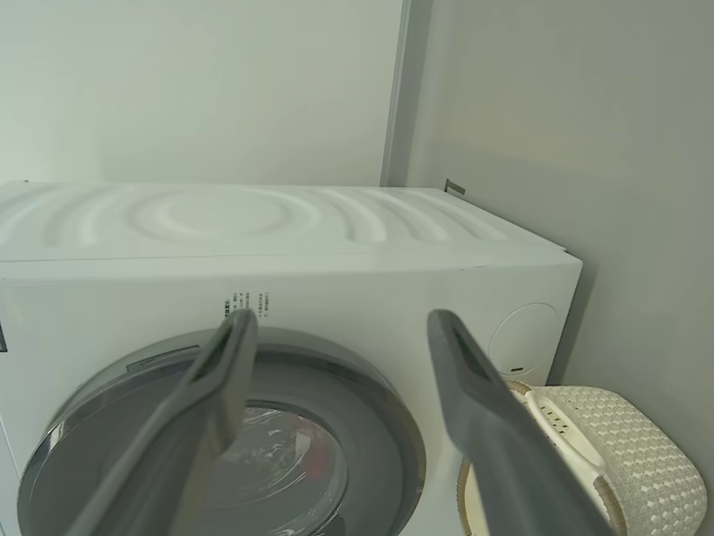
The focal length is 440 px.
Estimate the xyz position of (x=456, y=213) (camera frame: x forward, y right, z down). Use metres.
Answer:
(0.771, 0.165, -0.091)

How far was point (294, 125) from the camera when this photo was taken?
983 mm

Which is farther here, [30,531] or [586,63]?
[586,63]

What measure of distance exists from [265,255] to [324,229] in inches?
5.35

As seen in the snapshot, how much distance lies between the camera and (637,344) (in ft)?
1.68

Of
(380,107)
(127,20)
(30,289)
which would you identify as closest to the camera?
(30,289)

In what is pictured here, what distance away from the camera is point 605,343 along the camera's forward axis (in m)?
0.56

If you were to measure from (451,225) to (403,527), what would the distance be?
1.452 feet

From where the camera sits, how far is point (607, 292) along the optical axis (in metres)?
0.56

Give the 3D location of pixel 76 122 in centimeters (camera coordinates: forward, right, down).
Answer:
(85.3, -55.5, -28.9)

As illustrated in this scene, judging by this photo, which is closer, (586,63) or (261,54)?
(586,63)

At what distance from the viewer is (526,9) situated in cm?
72.6

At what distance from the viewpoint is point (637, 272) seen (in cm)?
52.0

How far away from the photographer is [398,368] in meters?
0.52

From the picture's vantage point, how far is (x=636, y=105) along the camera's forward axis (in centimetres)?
53.2

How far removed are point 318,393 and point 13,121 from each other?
82.5 centimetres

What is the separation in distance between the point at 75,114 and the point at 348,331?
75.0cm

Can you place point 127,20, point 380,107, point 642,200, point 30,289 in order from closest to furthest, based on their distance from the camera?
point 30,289, point 642,200, point 127,20, point 380,107

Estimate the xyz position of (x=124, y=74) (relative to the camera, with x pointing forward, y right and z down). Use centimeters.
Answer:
(85.3, -45.1, -37.4)

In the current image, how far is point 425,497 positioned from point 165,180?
80.4 cm

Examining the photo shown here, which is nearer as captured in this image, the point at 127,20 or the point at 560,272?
the point at 560,272

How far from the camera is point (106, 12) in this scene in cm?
81.1

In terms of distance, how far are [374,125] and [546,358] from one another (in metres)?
0.67
